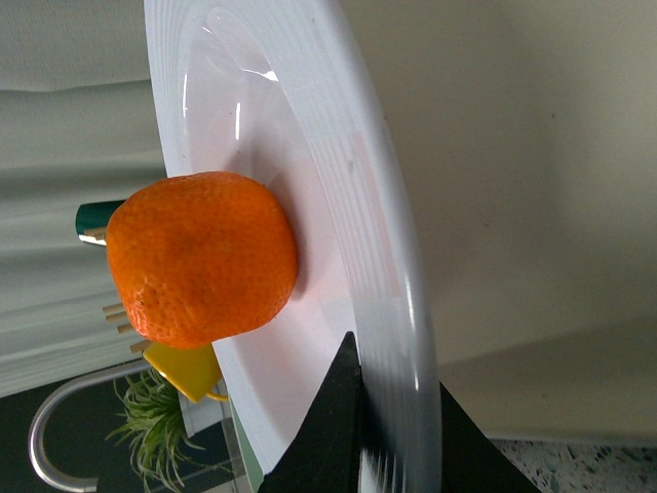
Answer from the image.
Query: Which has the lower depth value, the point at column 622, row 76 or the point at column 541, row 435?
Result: the point at column 622, row 76
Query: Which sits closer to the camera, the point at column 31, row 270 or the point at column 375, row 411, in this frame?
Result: the point at column 375, row 411
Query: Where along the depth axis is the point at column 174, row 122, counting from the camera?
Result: about 19.0 cm
